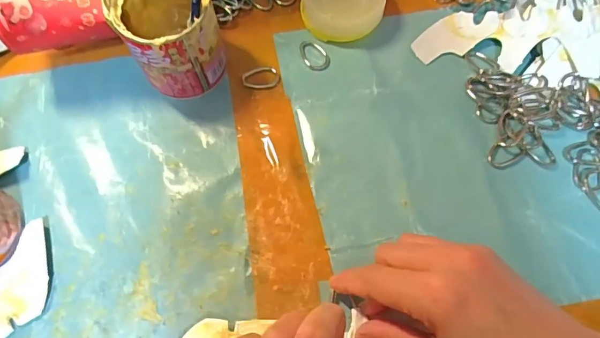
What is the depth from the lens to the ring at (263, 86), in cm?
33.3
